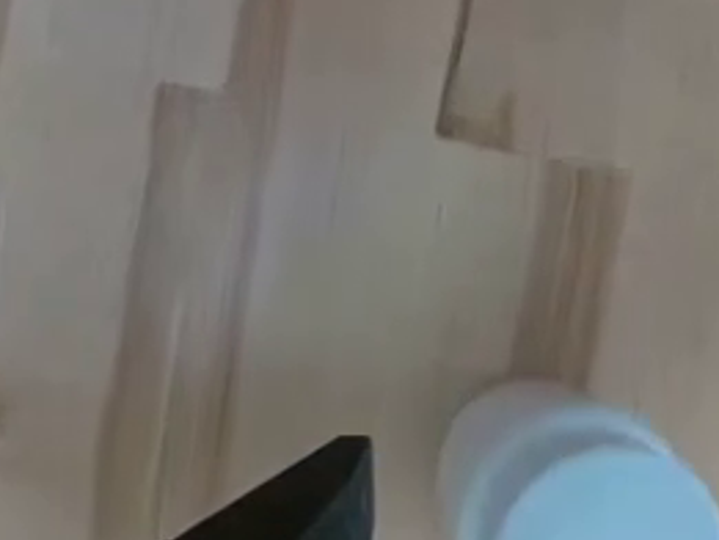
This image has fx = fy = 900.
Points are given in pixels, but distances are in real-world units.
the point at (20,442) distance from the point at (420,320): 8.4 cm
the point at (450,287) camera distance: 19.1 cm
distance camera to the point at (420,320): 19.1 cm
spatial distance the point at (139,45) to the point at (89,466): 8.6 cm
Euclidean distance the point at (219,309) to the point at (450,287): 4.8 cm
